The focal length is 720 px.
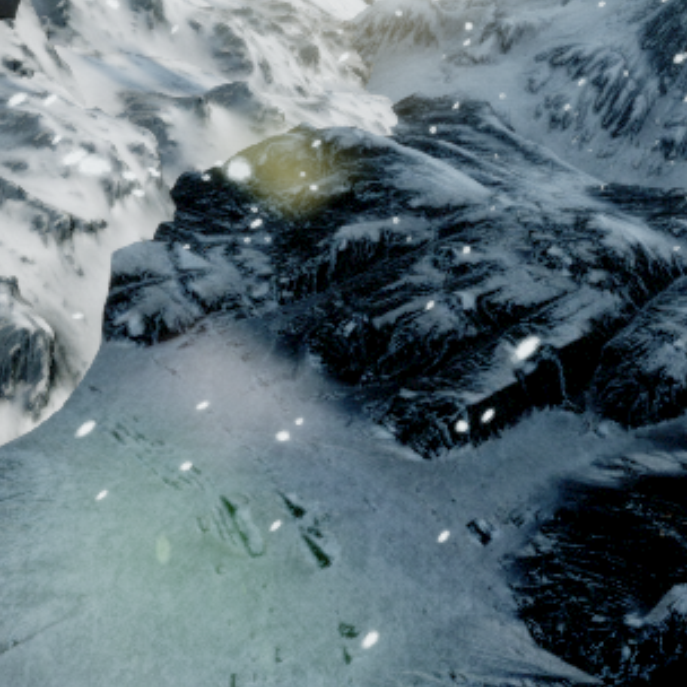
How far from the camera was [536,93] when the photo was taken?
19419mm

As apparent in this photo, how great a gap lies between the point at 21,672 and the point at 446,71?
19117 mm

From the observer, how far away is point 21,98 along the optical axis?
6754 millimetres

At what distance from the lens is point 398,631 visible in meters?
4.43

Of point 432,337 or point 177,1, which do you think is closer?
point 432,337

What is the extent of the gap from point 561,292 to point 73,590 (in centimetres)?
523

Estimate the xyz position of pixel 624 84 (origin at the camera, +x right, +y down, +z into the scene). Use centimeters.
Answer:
(716, -676, 1901)

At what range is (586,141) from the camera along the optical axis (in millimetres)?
18805

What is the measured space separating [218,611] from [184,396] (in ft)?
5.58

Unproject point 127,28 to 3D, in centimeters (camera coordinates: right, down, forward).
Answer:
(-349, -509, 1083)

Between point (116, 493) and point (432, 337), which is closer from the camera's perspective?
point (116, 493)

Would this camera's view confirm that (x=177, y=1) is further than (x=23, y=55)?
Yes

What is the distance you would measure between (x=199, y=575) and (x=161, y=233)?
3.70 meters

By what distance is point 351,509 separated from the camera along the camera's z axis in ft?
16.3

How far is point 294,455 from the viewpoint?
520 centimetres

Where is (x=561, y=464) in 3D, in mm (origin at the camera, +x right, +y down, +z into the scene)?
(1611, 879, 5886)

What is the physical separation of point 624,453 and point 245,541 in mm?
3273

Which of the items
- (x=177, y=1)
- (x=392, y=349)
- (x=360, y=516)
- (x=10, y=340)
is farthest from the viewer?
(x=177, y=1)

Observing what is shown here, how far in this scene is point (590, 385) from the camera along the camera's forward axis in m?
6.63

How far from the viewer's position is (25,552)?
3922 millimetres

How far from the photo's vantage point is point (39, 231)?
17.4 ft

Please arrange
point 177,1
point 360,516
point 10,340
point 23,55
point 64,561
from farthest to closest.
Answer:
point 177,1 > point 23,55 > point 360,516 > point 10,340 > point 64,561

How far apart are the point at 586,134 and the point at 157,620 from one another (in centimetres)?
1791
